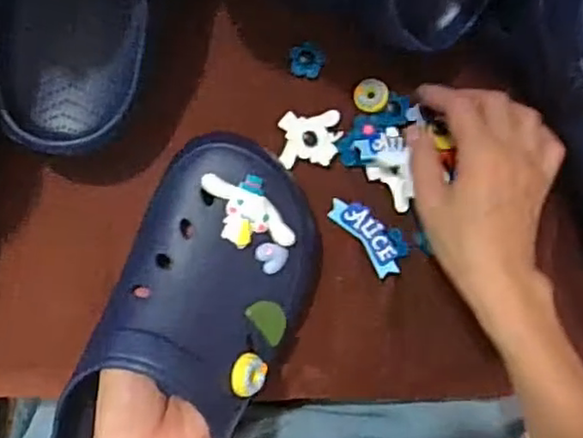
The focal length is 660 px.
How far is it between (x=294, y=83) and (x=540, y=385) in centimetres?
25.0

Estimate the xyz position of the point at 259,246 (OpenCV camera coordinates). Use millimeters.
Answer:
(-19, 16, 393)

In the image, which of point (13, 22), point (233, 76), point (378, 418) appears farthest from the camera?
point (378, 418)

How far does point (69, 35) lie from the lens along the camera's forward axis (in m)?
0.400

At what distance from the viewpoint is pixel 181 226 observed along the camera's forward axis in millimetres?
388

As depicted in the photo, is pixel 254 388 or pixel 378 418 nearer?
pixel 254 388

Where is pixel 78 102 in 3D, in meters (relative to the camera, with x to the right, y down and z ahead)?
(-0.132, -0.072, 0.410)

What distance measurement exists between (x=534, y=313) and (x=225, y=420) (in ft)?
0.617

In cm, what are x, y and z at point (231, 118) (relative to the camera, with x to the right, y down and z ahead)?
(-4.2, -7.0, 45.8)

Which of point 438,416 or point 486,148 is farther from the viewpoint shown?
point 438,416

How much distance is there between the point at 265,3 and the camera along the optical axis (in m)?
0.459

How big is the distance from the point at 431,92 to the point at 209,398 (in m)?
0.239

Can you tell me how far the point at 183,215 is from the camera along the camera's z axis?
0.389m

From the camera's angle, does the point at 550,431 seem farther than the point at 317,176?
No

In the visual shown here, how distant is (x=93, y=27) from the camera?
0.406 meters

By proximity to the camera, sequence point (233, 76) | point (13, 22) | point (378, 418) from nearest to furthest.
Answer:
1. point (13, 22)
2. point (233, 76)
3. point (378, 418)

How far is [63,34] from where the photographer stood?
0.399 metres

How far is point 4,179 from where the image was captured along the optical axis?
411 millimetres

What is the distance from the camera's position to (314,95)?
1.531ft

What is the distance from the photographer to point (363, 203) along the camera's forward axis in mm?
462

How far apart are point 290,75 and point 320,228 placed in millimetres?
110

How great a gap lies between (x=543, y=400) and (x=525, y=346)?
0.033 meters
